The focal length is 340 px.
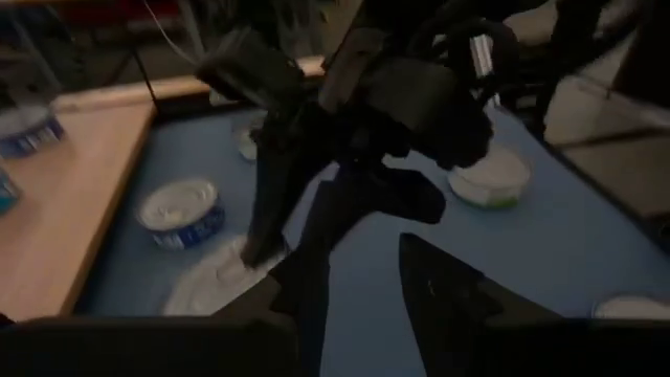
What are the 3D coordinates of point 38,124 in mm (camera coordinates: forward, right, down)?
(422, -375, -85)

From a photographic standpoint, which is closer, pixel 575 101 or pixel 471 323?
pixel 471 323

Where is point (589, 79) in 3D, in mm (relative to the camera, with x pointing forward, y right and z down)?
(2329, 1756, -784)

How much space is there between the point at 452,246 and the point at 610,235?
156mm

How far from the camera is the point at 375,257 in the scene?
327 millimetres

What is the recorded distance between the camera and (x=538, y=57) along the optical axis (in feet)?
2.036

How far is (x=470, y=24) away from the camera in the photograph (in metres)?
0.182

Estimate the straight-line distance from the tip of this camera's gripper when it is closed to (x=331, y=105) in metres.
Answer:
0.107

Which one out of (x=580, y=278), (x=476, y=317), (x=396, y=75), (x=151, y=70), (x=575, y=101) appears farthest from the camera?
(x=151, y=70)

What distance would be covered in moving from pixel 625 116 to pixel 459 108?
2.462 meters

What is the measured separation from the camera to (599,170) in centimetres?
163.1

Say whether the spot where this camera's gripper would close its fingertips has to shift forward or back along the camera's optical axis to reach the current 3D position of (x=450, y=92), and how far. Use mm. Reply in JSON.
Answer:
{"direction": "forward", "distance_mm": 51}

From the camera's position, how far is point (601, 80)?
7.557 ft

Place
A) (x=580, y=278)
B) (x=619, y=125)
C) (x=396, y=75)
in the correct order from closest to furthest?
(x=396, y=75) → (x=580, y=278) → (x=619, y=125)

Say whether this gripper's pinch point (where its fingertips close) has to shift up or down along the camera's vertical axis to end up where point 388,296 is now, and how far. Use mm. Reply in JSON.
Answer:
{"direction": "down", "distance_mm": 72}

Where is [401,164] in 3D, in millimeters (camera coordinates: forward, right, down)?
(431, 82, -34)

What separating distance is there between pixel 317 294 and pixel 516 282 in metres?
0.273

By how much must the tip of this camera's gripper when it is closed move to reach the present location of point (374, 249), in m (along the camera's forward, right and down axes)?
(0.224, 0.027, 0.037)

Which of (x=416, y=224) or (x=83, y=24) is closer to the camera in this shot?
(x=416, y=224)

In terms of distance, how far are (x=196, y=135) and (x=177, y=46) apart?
10.111ft

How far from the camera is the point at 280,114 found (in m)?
0.181

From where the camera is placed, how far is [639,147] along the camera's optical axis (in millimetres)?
1747

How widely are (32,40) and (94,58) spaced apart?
55.9 cm

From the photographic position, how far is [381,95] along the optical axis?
186 millimetres

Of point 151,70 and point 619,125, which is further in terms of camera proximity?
point 151,70

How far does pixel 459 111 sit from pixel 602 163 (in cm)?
195.6

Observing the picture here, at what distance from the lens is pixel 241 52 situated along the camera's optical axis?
0.151 m
